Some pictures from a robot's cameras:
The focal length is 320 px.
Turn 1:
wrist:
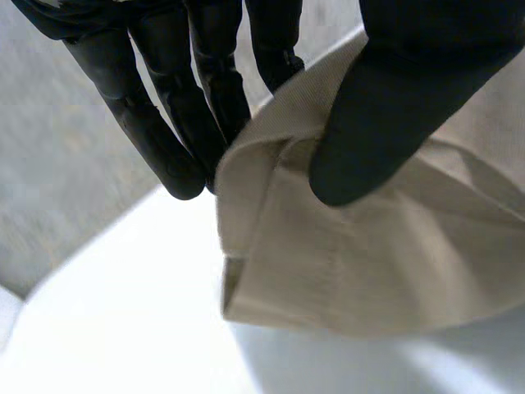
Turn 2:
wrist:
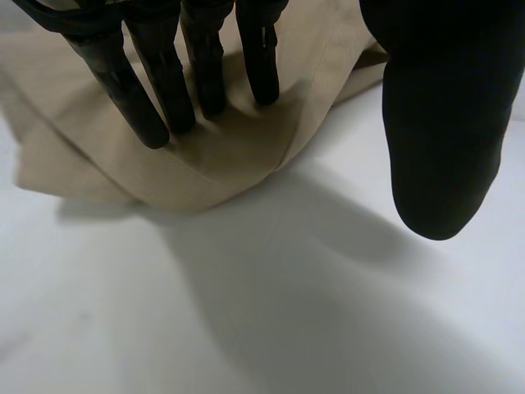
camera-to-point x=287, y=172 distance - 26.3 centimeters.
